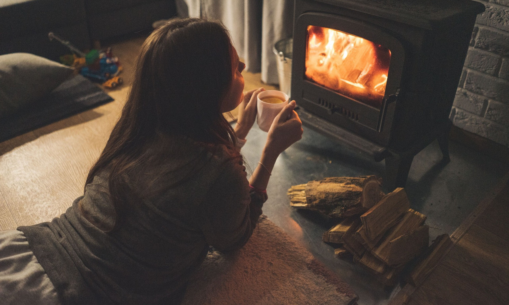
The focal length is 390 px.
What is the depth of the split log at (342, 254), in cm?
128.8
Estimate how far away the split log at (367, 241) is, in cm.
121.9
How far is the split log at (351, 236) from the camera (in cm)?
126.0
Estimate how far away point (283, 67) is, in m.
2.170
